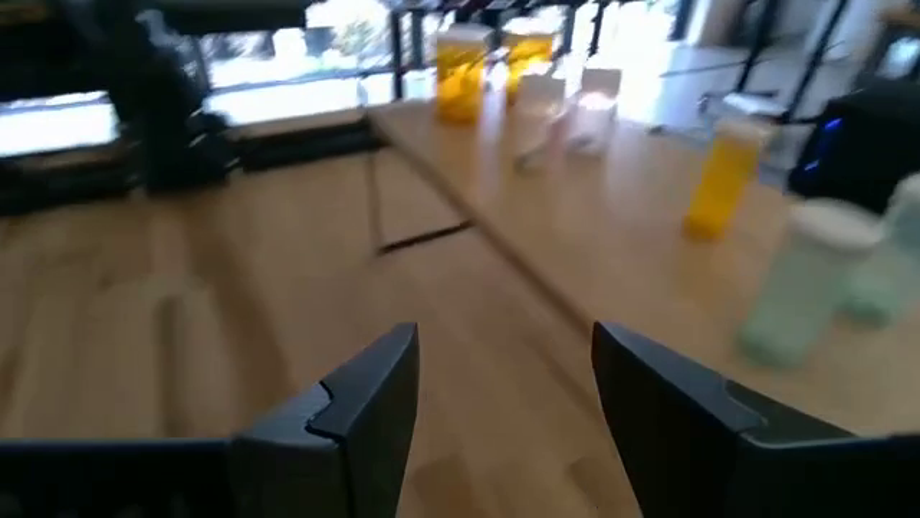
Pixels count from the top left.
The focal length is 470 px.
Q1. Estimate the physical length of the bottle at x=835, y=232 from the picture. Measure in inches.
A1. Around 2.6 inches long.

